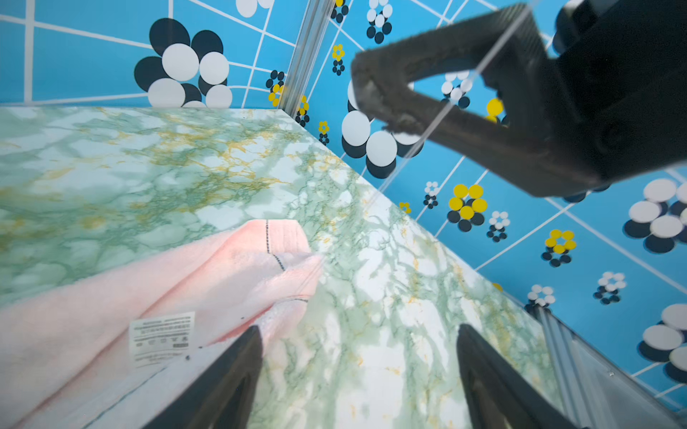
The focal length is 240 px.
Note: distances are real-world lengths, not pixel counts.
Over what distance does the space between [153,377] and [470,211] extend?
1.724 feet

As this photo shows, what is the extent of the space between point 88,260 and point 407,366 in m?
0.300

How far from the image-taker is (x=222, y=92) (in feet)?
1.626

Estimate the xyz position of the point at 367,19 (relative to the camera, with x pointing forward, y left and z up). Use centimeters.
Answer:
(50.3, -2.5, 35.8)

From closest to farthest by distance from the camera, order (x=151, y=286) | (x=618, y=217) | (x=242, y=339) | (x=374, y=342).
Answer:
(x=242, y=339)
(x=151, y=286)
(x=374, y=342)
(x=618, y=217)

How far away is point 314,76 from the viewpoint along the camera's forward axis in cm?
59.1

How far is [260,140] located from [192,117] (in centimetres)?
10.6

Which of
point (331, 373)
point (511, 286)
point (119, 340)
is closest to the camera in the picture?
point (119, 340)

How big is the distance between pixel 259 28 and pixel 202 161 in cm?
31.1

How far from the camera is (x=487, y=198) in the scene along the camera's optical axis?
494 millimetres

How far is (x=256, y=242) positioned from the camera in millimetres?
273

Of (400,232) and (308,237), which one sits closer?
(308,237)

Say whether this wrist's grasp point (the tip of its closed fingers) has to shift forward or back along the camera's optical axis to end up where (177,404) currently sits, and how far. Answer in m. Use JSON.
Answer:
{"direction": "back", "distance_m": 0.037}

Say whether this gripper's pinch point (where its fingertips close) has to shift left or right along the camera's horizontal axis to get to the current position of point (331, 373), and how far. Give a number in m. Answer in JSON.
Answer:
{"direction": "left", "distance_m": 0.021}

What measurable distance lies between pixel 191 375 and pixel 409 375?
0.201 m

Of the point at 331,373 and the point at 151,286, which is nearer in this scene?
the point at 151,286

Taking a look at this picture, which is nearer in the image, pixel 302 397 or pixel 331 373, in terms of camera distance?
pixel 302 397

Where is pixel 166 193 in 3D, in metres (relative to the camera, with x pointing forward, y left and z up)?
(0.266, 0.209, 0.009)

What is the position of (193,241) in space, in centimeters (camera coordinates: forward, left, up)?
(23.7, 16.0, -3.7)

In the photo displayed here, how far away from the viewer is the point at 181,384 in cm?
14.1

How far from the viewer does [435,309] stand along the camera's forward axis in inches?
13.57

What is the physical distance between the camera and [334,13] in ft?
1.736

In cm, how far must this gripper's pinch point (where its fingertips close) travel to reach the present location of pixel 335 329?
17.2

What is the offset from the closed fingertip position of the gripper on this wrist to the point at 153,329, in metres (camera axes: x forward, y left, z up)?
(0.077, 0.145, -0.035)

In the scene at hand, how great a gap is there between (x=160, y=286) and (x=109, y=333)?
3.7cm

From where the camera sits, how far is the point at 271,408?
17.9cm

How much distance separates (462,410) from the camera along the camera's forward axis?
0.252 metres
